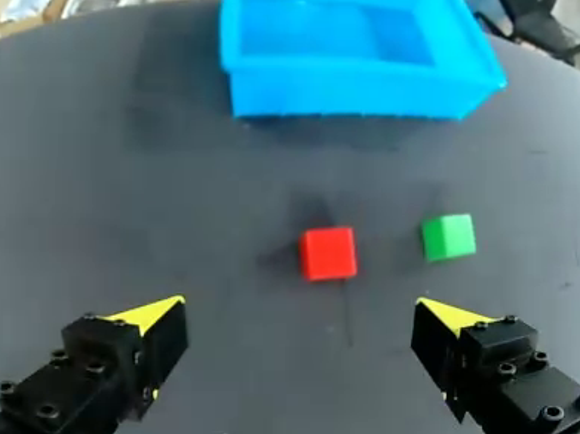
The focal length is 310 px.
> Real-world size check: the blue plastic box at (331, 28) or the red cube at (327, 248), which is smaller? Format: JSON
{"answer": "red cube"}
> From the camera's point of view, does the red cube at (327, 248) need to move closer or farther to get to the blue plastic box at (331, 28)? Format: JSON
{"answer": "farther"}
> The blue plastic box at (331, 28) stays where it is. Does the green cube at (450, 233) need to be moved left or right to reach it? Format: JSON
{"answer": "left"}
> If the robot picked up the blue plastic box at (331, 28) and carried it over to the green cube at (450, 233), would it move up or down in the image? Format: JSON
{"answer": "down"}
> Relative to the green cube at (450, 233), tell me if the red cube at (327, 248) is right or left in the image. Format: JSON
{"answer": "left"}
